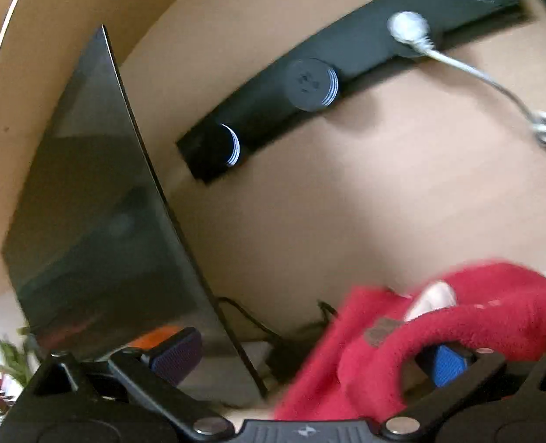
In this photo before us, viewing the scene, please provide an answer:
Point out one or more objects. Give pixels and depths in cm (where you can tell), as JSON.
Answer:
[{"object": "black power strip", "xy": [346, 71], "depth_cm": 31.8}, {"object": "white plug", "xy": [407, 25], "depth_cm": 24.7}, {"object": "potted plant", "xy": [3, 368]}]

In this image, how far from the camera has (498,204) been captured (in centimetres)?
29.0

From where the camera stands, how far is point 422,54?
0.875ft

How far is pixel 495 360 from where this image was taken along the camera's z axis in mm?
72

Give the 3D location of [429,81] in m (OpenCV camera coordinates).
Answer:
(0.155, -0.149, 0.289)

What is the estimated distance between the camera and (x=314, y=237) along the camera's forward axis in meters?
0.394

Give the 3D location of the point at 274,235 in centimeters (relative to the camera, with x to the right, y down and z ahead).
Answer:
(0.2, 1.7, 41.5)

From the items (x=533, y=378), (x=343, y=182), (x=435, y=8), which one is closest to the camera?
(x=533, y=378)

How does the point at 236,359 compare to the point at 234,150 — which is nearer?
the point at 236,359

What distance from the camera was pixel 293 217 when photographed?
39.9cm

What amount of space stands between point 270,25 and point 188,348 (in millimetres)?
415

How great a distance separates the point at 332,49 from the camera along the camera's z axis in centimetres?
31.2

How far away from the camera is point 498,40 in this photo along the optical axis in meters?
0.228

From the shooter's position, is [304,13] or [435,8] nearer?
[435,8]

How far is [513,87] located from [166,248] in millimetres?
366

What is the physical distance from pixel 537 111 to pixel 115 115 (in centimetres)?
41.9

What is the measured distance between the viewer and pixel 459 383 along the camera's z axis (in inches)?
2.51

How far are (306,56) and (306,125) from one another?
3.15 inches
